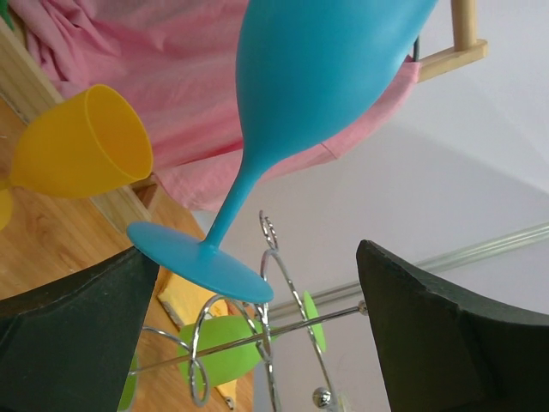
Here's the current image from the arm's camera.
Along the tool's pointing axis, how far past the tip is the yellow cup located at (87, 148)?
About 10.7 centimeters.
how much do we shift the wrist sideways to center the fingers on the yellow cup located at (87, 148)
Left: 12.9 centimeters.
